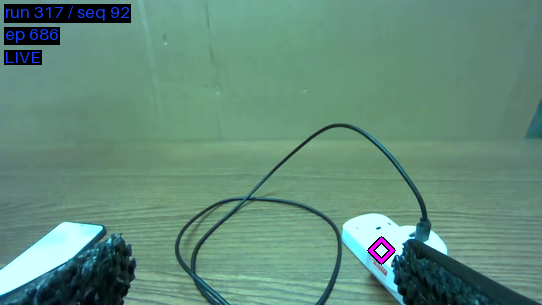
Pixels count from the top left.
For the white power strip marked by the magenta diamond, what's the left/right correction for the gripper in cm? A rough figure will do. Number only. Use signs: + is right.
11
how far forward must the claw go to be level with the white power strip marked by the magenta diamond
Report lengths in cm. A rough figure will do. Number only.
13
